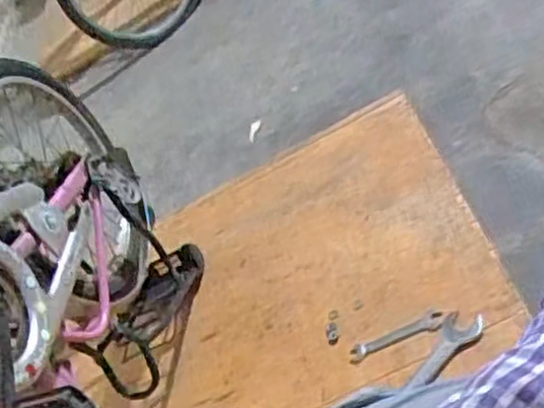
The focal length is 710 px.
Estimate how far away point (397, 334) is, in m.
1.094
